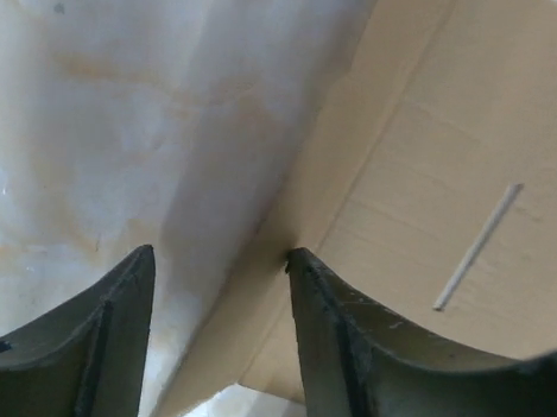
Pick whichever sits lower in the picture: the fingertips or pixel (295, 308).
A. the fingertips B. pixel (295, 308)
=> B
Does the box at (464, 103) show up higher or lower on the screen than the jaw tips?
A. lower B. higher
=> B
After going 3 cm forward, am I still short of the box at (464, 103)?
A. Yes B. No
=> A
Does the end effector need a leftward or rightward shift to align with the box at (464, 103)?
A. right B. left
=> A
